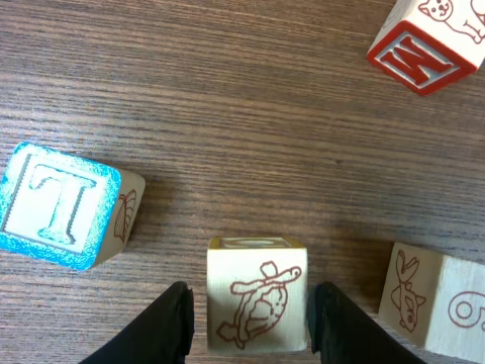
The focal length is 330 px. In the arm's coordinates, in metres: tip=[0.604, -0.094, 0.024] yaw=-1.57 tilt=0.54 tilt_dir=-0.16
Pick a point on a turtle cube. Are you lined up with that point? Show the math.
Turtle cube: at (257, 309)
Where the gripper would land: (254, 299)
Error right in the picture ~ 0.001 m
Error up in the picture ~ -0.002 m
Picture right, in the arm's axes = (cos(yaw), sin(yaw)) = (cos(-1.57), sin(-1.57)) = (0.001, -1.000)
Picture up, in the arm's axes = (-sin(yaw), cos(yaw)) = (1.000, 0.001)
Move = error right * picture right + error up * picture up = 0.001 * (0.001, -1.000) + (-0.002) * (1.000, 0.001) = (-0.002, -0.001) m
New position = tip + move = (0.604, -0.094) + (-0.002, -0.001) = (0.602, -0.095) m
Distance to move = sqrt((-0.002)**2 + (-0.001)**2) = 0.002 m
Lined up (within 0.02 m)? 0.002 < 0.02, so yes
